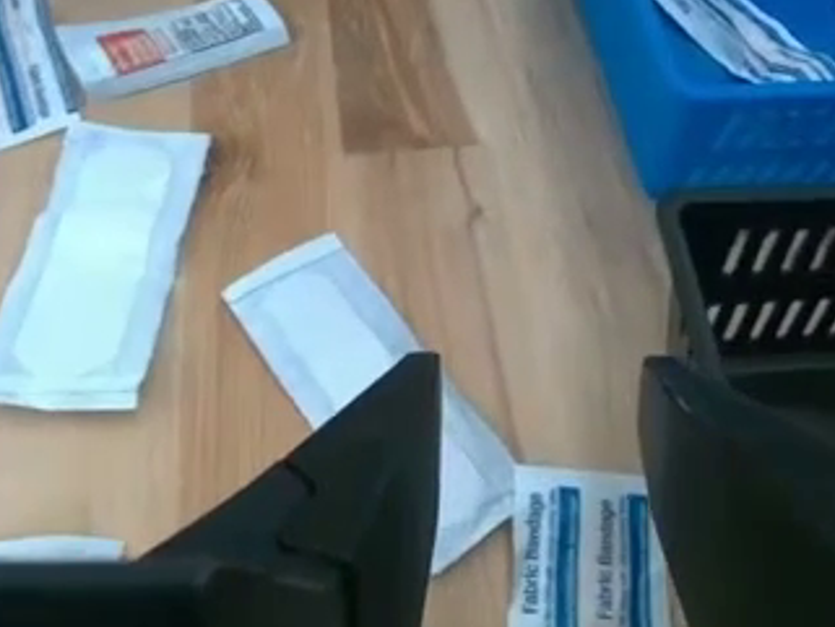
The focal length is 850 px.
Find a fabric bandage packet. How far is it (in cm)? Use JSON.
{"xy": [71, 344], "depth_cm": 20.1}
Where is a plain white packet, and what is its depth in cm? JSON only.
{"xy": [323, 326], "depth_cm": 20.9}
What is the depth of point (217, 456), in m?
0.189
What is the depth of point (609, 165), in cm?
24.6
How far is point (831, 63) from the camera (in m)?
0.270
